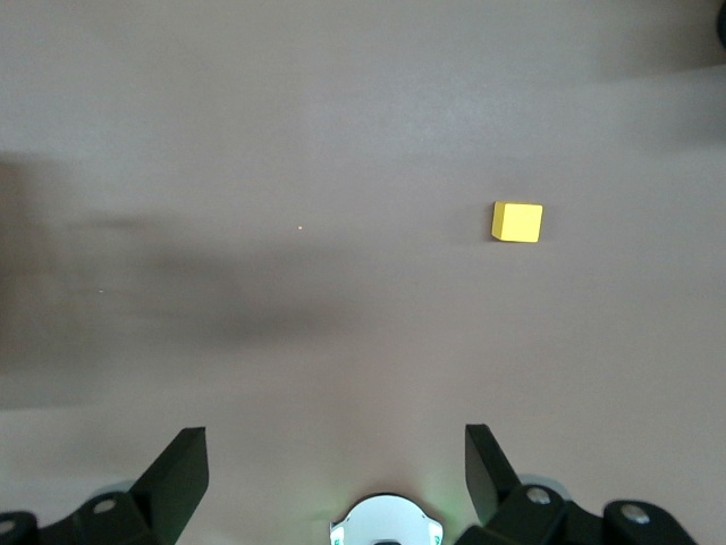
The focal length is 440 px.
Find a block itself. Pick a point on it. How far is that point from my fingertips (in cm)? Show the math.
Where the fingertips would meet: pixel (337, 434), depth ~ 16.4 cm
Block itself: pixel (517, 220), depth ~ 57.3 cm
Forward = object depth - fingertip depth = 57.3 - 16.4 = 40.9 cm
Right of the fingertips ~ 20.9 cm
Down from the fingertips ~ -13.0 cm
Distance = sqrt(forward**2 + right**2 + down**2) = sqrt(40.9**2 + 20.9**2 + (-13.0)**2) = 47.7 cm
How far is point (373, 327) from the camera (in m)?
0.659
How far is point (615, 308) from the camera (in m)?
0.645
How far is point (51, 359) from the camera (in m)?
0.679
